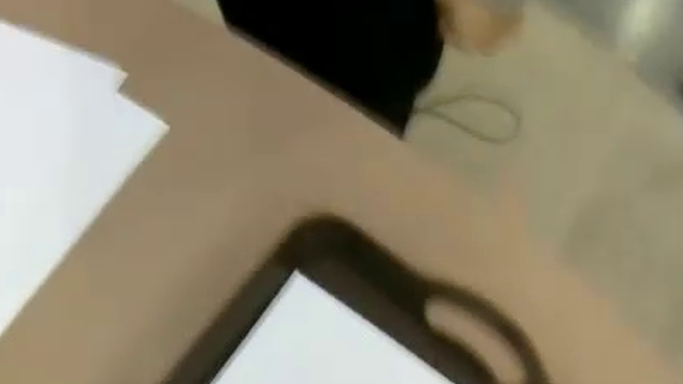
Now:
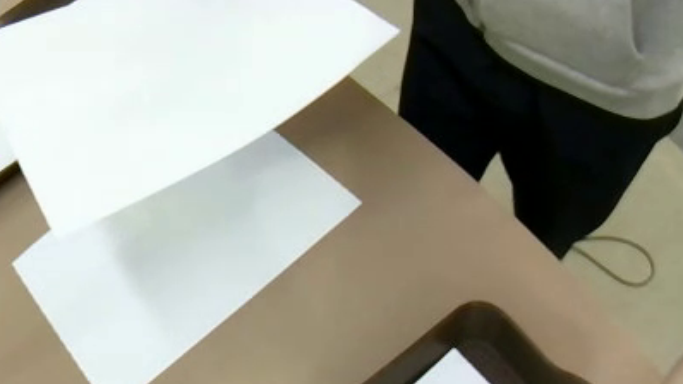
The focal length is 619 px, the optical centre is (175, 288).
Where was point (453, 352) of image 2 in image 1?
[296, 274]
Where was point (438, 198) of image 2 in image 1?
[252, 99]
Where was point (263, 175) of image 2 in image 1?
[48, 112]
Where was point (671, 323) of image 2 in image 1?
[546, 178]
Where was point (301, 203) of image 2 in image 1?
[94, 135]
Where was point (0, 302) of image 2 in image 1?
out of view
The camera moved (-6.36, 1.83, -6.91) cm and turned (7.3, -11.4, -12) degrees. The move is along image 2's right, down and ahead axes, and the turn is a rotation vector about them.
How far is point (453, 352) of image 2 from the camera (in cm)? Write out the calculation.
In image 1: (296, 274)
Lens distortion: too large to triangulate
Depth by eye ≈ 45.8 cm
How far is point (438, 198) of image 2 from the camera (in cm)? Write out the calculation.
In image 1: (252, 99)
Lens distortion: too large to triangulate
Depth by eye ≈ 52.1 cm
